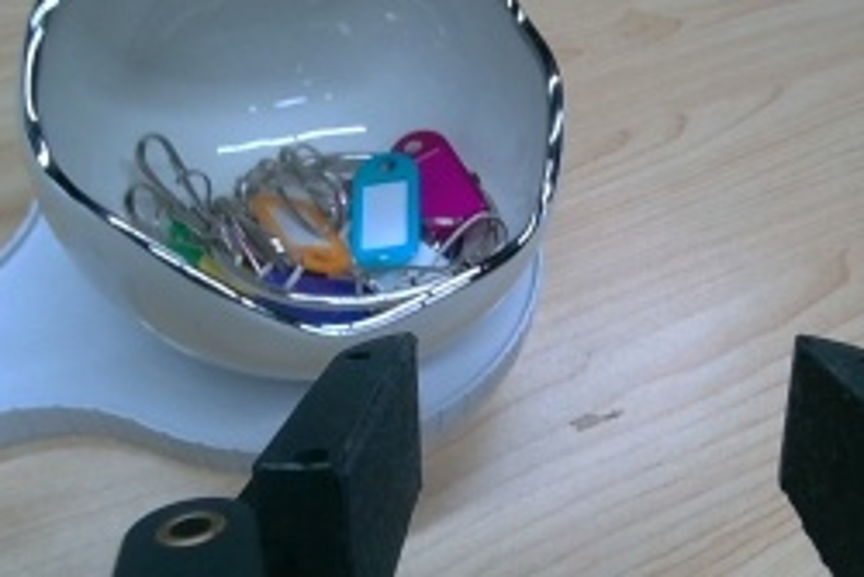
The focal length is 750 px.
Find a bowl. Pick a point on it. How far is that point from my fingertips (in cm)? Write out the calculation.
Where the fingertips would meet: pixel (600, 392), depth ~ 11.2 cm
Bowl: pixel (243, 53), depth ~ 22.6 cm
Forward = object depth - fingertip depth = 22.6 - 11.2 = 11.4 cm
Right of the fingertips ~ -9.7 cm
Down from the fingertips ~ -9.6 cm
Total distance = sqrt(forward**2 + right**2 + down**2) = sqrt(11.4**2 + (-9.7)**2 + (-9.6)**2) = 17.8 cm
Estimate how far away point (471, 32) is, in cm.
22.5
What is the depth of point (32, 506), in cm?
20.5
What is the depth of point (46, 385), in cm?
20.9
